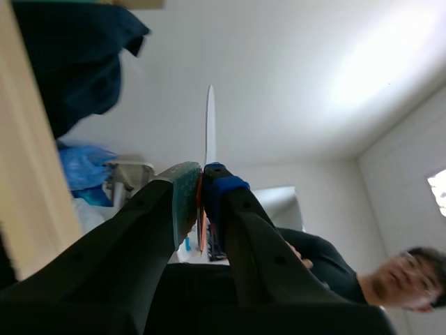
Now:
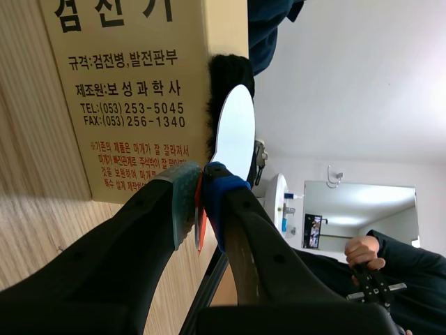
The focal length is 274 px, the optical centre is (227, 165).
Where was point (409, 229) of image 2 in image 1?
[294, 223]
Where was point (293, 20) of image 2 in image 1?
[135, 53]
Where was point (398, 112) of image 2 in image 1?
[268, 124]
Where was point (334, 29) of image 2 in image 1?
[196, 55]
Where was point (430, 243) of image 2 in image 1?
[312, 231]
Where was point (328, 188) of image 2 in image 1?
hidden
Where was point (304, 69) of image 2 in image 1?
[176, 92]
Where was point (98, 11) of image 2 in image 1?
out of view
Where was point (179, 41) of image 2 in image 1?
out of view
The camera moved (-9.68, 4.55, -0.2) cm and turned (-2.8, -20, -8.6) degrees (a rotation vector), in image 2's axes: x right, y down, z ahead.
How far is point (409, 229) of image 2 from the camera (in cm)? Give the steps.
Same point in image 1: (294, 223)
Lens distortion: small
Without the rotation = (294, 223) rotated by (2.8, 20, 8.6) degrees = (397, 236)
Disparity in x = 397 - 409 = -12 px
Pixels from centre = 397 - 227 = 170 px
Depth = (focal length * move right - pixels from centre * move ahead) / disparity = (274 * (-9.68) - 170 * (-0.2)) / (-12) = (-2652.32 - (-34)) / (-12) = -2618.32 / (-12) = 218.2 cm
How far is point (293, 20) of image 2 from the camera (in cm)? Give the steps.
Same point in image 1: (135, 53)
Lens distortion: small
Without the rotation = (135, 53) rotated by (2.8, 20, 8.6) degrees = (251, 37)
Disparity in x = 251 - 293 = -42 px
Pixels from centre = 251 - 227 = 24 px
Depth = (focal length * move right - pixels from centre * move ahead) / disparity = (274 * (-9.68) - 24 * (-0.2)) / (-42) = (-2652.32 - (-4.8)) / (-42) = -2647.52 / (-42) = 63.0 cm
